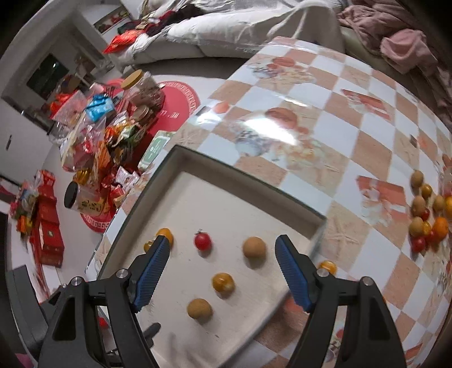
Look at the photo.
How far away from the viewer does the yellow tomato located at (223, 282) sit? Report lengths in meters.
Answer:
0.16 m
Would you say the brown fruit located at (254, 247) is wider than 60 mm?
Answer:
no
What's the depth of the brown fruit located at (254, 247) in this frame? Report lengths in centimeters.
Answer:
16 cm
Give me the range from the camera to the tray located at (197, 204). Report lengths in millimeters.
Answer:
220 mm
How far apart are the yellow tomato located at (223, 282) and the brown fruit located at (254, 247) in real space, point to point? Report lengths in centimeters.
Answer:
5 cm
